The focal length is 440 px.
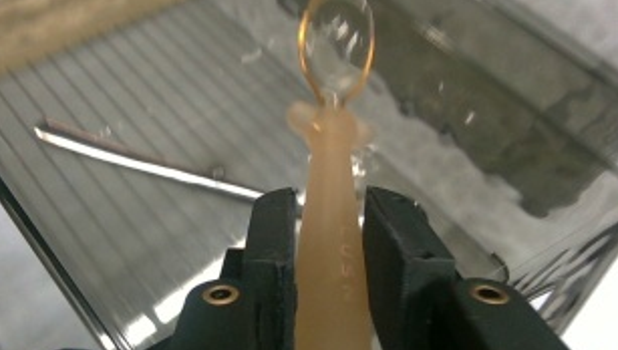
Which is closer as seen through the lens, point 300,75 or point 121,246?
point 121,246

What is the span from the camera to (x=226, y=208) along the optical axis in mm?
199

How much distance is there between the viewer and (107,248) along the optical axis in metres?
0.179

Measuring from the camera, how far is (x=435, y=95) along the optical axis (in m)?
0.185

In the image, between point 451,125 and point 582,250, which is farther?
point 451,125

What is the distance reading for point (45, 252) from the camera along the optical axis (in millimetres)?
174

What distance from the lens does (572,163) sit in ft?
0.515

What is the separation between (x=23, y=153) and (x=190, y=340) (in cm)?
18.3

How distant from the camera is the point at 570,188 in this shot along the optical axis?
0.162 m

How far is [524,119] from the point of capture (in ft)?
0.531

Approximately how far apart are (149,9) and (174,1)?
0.016 m

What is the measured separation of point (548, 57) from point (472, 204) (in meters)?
0.068

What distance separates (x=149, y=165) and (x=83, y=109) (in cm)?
4.9

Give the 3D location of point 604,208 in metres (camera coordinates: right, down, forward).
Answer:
(0.102, 0.012, 0.154)

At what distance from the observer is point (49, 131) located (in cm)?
20.5

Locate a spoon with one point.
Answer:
[327,206]

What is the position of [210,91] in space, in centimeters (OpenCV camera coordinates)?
(-5.3, -4.5, 23.5)

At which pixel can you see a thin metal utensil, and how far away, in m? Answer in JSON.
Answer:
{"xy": [145, 163], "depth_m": 0.205}
